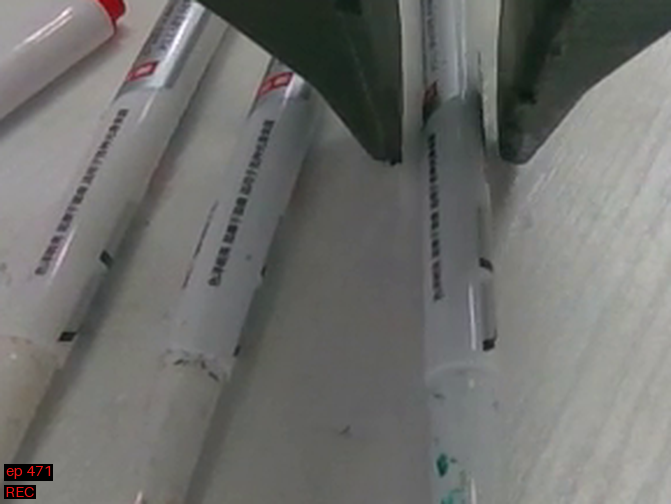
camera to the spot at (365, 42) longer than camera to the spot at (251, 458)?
no
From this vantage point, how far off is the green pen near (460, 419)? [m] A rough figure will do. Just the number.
0.12
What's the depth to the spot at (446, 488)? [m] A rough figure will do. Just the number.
0.11
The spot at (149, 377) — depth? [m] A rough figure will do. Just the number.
0.12
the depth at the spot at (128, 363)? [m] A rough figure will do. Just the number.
0.13
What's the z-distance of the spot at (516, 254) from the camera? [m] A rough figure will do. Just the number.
0.14
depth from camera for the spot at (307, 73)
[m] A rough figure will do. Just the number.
0.10
